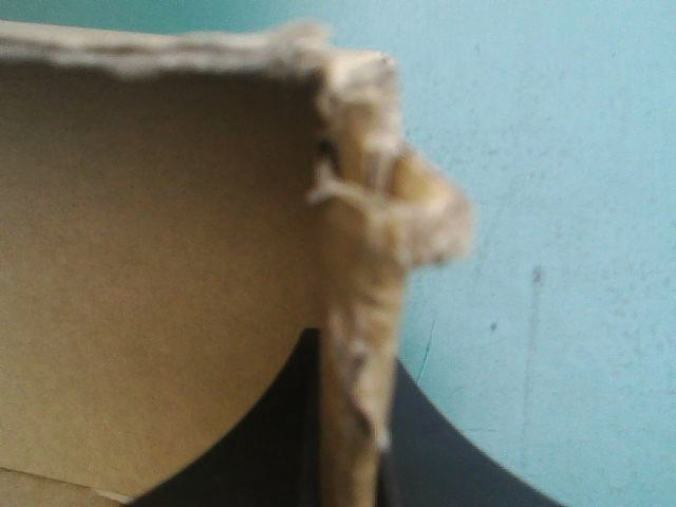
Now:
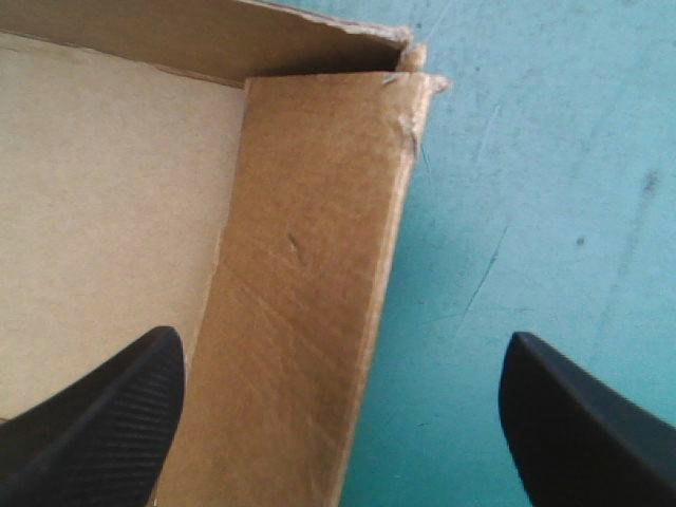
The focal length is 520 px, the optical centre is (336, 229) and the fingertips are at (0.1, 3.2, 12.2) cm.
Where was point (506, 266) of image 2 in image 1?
[439, 352]
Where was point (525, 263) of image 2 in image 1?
[451, 349]
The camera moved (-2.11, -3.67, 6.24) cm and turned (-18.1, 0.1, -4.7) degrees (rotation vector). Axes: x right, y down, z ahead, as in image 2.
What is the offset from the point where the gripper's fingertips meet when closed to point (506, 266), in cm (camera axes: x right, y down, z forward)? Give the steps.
In image 1: (439, 352)
Lens distortion: small
Corrected for the turn = (439, 352) rotated by (18.1, -0.1, 4.7) degrees = (432, 193)
Parallax in x = 432 − 506 = -74 px
Pixels from centre = 432 − 336 = 96 px
Depth = (focal length × move right − pixels from centre × move ahead) / parallax = (520 × (-2.11) − 96 × 6.24) / (-74) = (-1097.2 − 599.04) / (-74) = -1696.24 / (-74) = 22.9 cm
Right of the camera = (x − centre x) × depth / focal length = (506 − 336) × 22.9 / 520 = 7.5 cm
Down from the camera = (y − centre y) × depth / focal length = (266 − 229) × 22.9 / 520 = 1.6 cm
Offset = (right, down, depth) − fingertips = (7.5, 1.6, 22.9) − (0.1, 3.2, 12.2) = (7.4, -1.6, 10.7) cm
Between the fingers? no
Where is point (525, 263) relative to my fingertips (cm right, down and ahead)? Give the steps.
In image 1: (451, 349)
Lens distortion: small
Corrected for the turn = (451, 349) rotated by (18.1, -0.1, 4.7) degrees = (444, 191)
Parallax in x = 444 − 525 = -81 px
Pixels from centre = 444 − 336 = 108 px
Depth = (focal length × move right − pixels from centre × move ahead) / parallax = (520 × (-2.11) − 108 × 6.24) / (-81) = (-1097.2 − 673.92) / (-81) = -1771.12 / (-81) = 21.9 cm
Right of the camera = (x − centre x) × depth / focal length = (525 − 336) × 21.9 / 520 = 8.0 cm
Down from the camera = (y − centre y) × depth / focal length = (263 − 229) × 21.9 / 520 = 1.4 cm
Offset = (right, down, depth) − fingertips = (8.0, 1.4, 21.9) − (0.1, 3.2, 12.2) = (7.9, -1.8, 9.7) cm
Between the fingers? no
